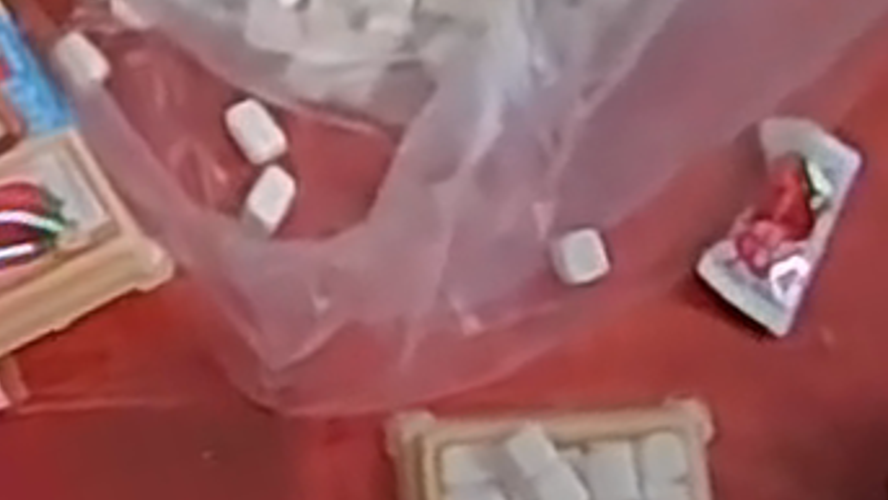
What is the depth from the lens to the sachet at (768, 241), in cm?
52.6
